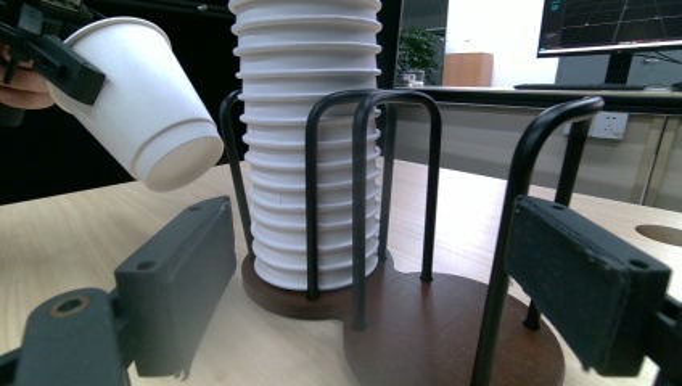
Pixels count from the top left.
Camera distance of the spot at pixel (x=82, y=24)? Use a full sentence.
The camera depth at the spot at pixel (x=82, y=24) is 26.7 cm.
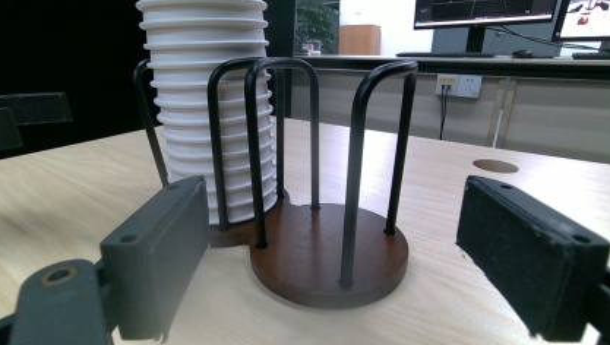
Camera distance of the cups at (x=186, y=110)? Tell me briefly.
The camera depth at the cups at (x=186, y=110) is 20.9 cm.
